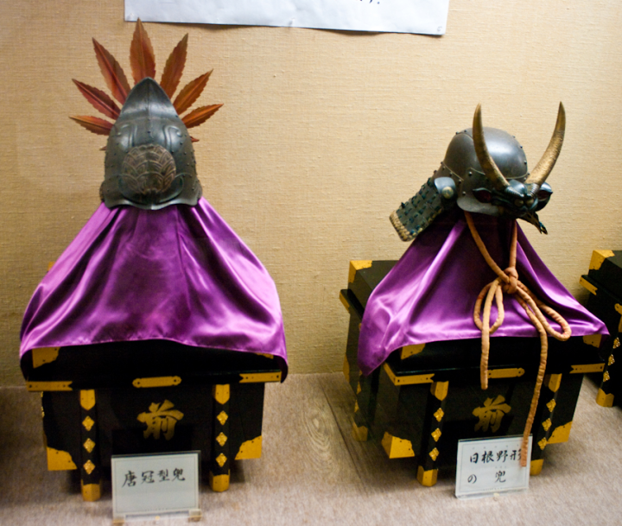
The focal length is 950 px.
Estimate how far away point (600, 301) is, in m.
2.627
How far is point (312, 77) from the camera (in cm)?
236.0
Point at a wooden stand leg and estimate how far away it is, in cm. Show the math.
Location: (89, 447)
Endpoints: (87, 389), (92, 501)
Size in the image = sqrt((92 - 87)^2 + (501 - 389)^2) = 112 px
Physical size ≈ 24.4 cm
Distance = focal length * physical size / size in the image = 950 * 24.4 / 112 = 207.0 cm
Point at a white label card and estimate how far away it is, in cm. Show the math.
Location: (155, 484)
Endpoints: (112, 488), (198, 480)
Size in the image = sqrt((198 - 112)^2 + (488 - 480)^2) = 86 px
Physical size ≈ 18.6 cm
Distance = focal length * physical size / size in the image = 950 * 18.6 / 86 = 205.5 cm
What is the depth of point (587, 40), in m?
2.469
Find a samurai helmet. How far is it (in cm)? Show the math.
Location: (147, 129)
Endpoints: (138, 22), (154, 208)
Size in the image = sqrt((154 - 138)^2 + (208 - 22)^2) = 187 px
Physical size ≈ 38.8 cm
Distance = focal length * physical size / size in the image = 950 * 38.8 / 187 = 197.1 cm
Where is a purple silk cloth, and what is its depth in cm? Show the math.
Location: (157, 286)
Endpoints: (38, 286), (274, 286)
Size in the image = 274 - 38 = 236 px
Physical size ≈ 50.4 cm
Distance = focal length * physical size / size in the image = 950 * 50.4 / 236 = 202.9 cm
